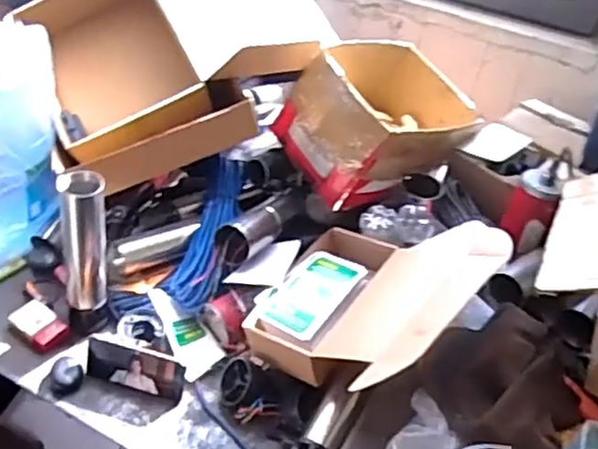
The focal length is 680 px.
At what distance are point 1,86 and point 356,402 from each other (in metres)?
0.765

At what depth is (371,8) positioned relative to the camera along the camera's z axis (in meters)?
1.671

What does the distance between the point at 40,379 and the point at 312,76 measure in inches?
27.66

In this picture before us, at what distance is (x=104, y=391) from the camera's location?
1.078 metres

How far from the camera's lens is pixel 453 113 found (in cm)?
143.5

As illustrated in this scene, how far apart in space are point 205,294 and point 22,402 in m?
0.645

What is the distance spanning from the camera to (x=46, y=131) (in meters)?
1.200

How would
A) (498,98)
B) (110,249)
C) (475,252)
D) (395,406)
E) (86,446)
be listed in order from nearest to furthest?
(395,406)
(475,252)
(110,249)
(86,446)
(498,98)

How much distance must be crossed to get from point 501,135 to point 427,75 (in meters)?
0.211

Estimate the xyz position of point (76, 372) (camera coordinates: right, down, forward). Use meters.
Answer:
(-0.354, 0.234, 1.063)

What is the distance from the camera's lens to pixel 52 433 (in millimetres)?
1485

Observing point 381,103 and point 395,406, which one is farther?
point 381,103

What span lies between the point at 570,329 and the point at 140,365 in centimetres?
67.9

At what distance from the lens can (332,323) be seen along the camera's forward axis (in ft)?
3.456

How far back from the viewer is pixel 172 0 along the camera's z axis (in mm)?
1324

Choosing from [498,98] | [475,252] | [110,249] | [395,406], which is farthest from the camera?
[498,98]

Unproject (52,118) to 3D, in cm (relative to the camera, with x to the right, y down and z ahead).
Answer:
(-46.0, -19.6, 122.4)

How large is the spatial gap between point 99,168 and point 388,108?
672 mm

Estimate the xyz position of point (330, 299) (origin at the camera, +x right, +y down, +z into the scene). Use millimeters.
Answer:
(49, 117, 1083)

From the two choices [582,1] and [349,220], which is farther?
[582,1]

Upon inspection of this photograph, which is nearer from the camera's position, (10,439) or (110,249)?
(110,249)

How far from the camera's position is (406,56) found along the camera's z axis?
4.843 ft

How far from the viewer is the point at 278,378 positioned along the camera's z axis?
3.388 feet
